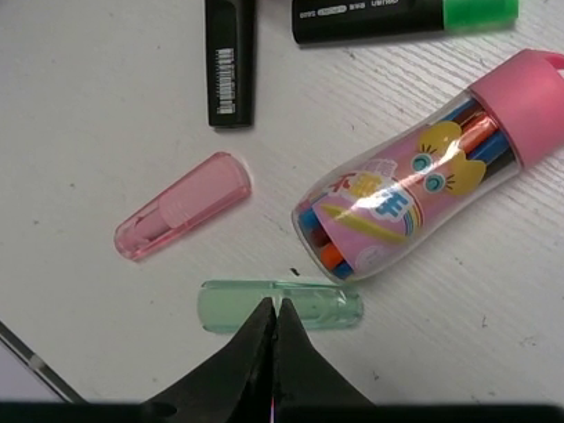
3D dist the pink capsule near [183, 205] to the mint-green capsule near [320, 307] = 3.6 in.
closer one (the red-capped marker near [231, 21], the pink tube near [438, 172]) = The pink tube.
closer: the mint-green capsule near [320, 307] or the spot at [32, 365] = The mint-green capsule near [320, 307].
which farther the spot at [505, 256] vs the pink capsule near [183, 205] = The pink capsule near [183, 205].
